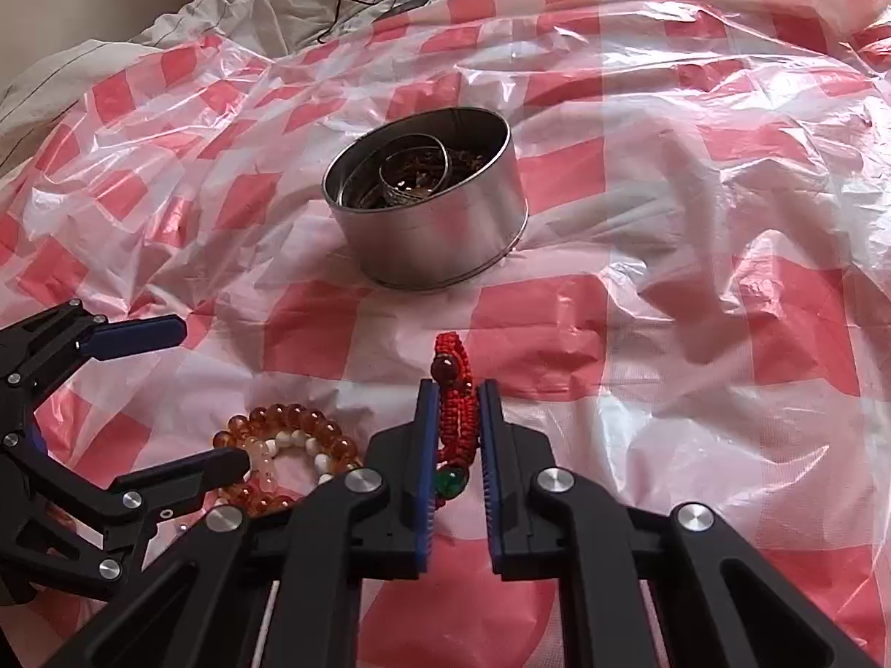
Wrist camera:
Query: Does the metal tin fit in 20 centimeters of space side to side? (Y/N)
Result: Y
